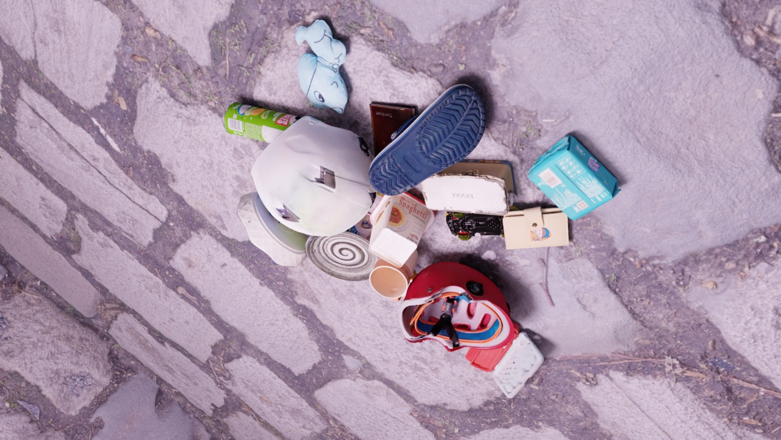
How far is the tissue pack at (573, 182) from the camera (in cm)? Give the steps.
Opposite edges: (545, 151), (600, 206)
Real span ≈ 12.8 cm
Span in the image = √((600 - 545)² + (206 - 151)²) = 78 px
Focal length ≈ 560 px
Distance from the camera = focal length · real span / span in the image = 560 · 12.8 / 78 = 91.9 cm
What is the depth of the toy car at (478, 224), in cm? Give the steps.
Opposite edges: (447, 225), (503, 229)
Real span ≈ 10.8 cm
Span in the image = √((503 - 447)² + (229 - 225)²) = 56 px
Distance from the camera = focal length · real span / span in the image = 560 · 10.8 / 56 = 108.0 cm
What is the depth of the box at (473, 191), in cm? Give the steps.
Opposite edges: (420, 184), (515, 190)
Real span ≈ 17.7 cm
Span in the image = √((515 - 420)² + (190 - 184)²) = 95 px
Distance from the camera = focal length · real span / span in the image = 560 · 17.7 / 95 = 104.3 cm
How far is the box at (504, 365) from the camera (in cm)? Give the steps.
Opposite edges: (469, 348), (515, 394)
Real span ≈ 15.3 cm
Span in the image = √((515 - 469)² + (394 - 348)²) = 65 px
Distance from the camera = focal length · real span / span in the image = 560 · 15.3 / 65 = 131.8 cm
